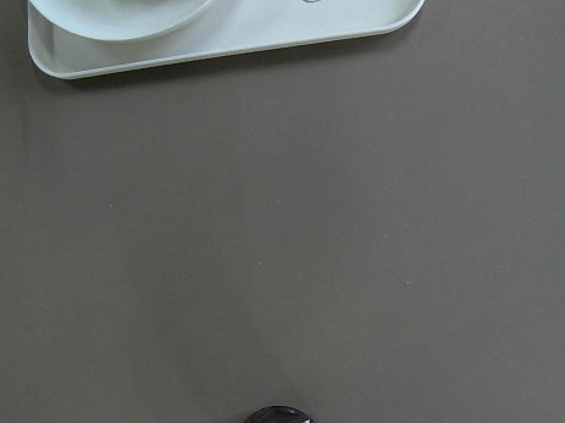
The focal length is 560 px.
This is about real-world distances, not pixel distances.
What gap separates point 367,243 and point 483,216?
0.079 meters

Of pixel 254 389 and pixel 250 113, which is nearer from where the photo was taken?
pixel 254 389

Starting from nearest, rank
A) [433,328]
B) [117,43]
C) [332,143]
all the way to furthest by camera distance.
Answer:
[433,328], [332,143], [117,43]

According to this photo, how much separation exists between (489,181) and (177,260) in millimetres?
223

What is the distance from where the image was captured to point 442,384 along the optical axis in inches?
14.52

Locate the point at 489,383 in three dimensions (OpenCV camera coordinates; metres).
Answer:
(0.134, 0.111, 0.365)

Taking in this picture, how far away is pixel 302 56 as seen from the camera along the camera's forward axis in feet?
1.366

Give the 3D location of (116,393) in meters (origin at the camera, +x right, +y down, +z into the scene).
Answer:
(-0.118, 0.129, 0.394)

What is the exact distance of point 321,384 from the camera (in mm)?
378

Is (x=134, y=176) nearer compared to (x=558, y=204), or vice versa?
(x=558, y=204)

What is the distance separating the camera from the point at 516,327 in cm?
36.9

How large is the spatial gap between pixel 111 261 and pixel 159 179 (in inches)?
2.74

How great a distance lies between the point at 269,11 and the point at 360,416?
29.5 cm

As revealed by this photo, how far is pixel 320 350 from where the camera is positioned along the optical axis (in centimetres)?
38.2

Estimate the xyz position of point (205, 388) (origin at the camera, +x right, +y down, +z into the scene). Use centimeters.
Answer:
(-5.3, 12.3, 38.7)

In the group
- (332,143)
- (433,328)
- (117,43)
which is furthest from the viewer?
(117,43)

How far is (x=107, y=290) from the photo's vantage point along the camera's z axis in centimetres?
40.6

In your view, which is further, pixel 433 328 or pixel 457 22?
pixel 457 22

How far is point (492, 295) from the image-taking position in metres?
0.374

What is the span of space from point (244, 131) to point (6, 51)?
20.8cm

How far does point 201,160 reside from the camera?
414 mm

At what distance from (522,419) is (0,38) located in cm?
47.6

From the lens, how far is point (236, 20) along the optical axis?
42.5cm
